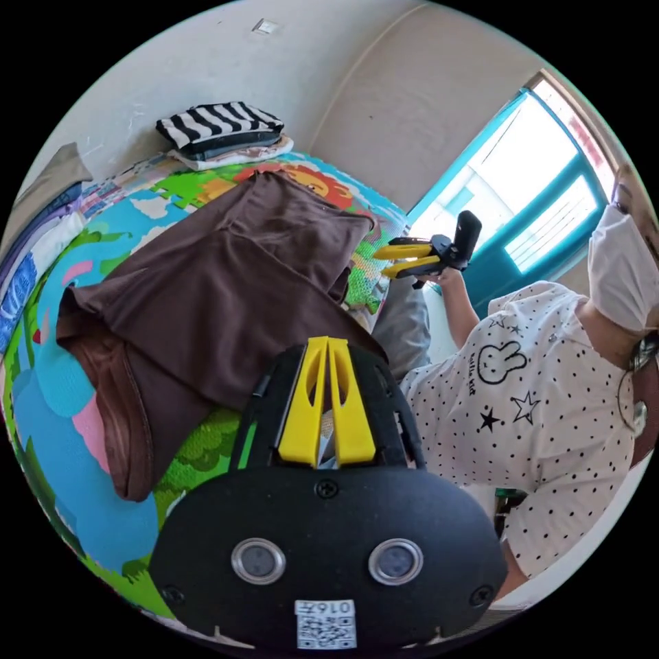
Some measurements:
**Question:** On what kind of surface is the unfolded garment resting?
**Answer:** It is resting on a brightly coloured surface printed with cartoon pictures.

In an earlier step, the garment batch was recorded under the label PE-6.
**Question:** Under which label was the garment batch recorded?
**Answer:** Label PE-6.

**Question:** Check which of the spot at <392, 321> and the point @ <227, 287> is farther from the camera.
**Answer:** The more distant is the spot at <392, 321>.

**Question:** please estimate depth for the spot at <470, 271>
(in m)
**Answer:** Around 1.723 m.

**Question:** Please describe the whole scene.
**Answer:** A dark brown garment lies spread out on a colourful cartoon-print surface, with stacks of folded fabric items near the wall and at the left edge. On the right, a person wearing a white face mask and a dotted top with a rabbit design holds a black and yellow gripper. A similar gripper occupies the foreground, and a bright opening with a blue-green frame is visible behind the person.

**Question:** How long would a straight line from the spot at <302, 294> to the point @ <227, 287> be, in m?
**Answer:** I get 0.120 m.

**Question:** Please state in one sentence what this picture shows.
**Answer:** The picture shows a person in a face mask holding a gripper beside a dark brown garment spread over a colourful cartoon-print surface, with another black and yellow gripper in the foreground.

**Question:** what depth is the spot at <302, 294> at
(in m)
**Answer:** Maybe 0.309 m.

